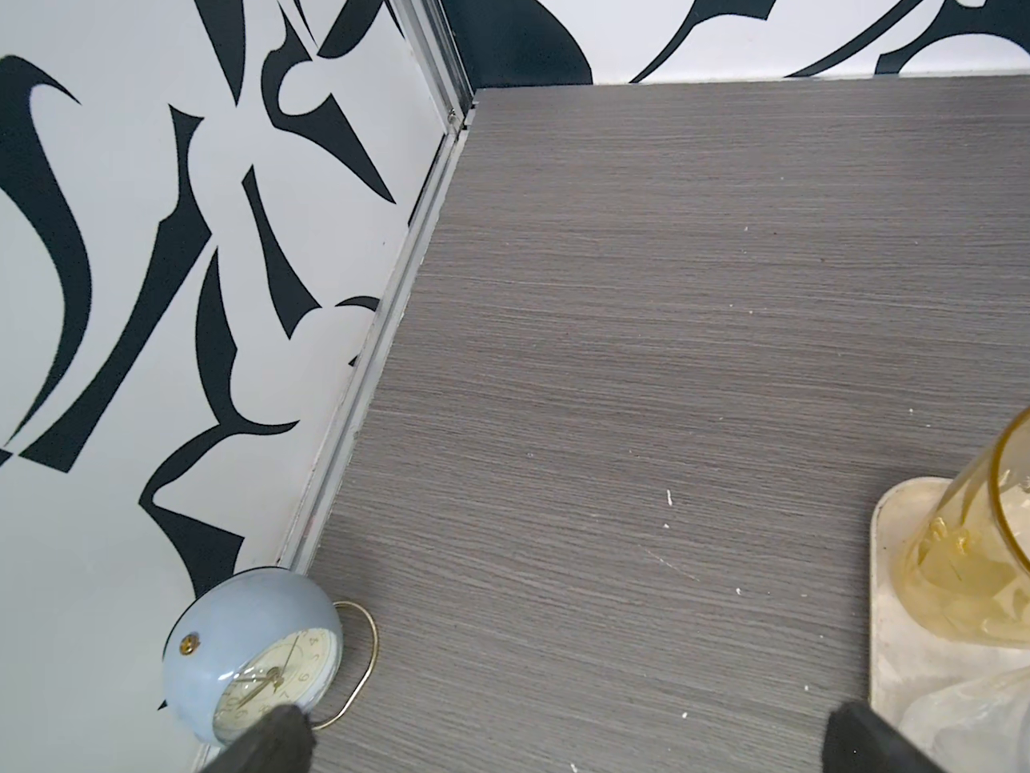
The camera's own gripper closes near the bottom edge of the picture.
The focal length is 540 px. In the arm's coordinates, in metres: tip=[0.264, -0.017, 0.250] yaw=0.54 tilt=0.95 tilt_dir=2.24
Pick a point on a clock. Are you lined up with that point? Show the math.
Clock: pixel (249, 660)
Going straight down, the gripper lands at: (634, 730)
Error right in the image ≈ -0.187 m
Error up in the image ≈ 0.030 m
Image right, in the arm's axes = (cos(yaw), sin(yaw)) = (cos(0.54), sin(0.54)) = (0.858, 0.514)
Image up, in the arm's axes = (-sin(yaw), cos(yaw)) = (-0.514, 0.858)
Move = error right × image right + error up × image up = -0.187 × (0.858, 0.514) + 0.030 × (-0.514, 0.858) = (-0.176, -0.070) m
New position = tip + move = (0.264, -0.017) + (-0.176, -0.070) = (0.088, -0.087) m
Length of the move = √((-0.176)² + (-0.070)²) = 0.189 m
Lined up (within 0.02 m)? 0.189 ≥ 0.02, so no
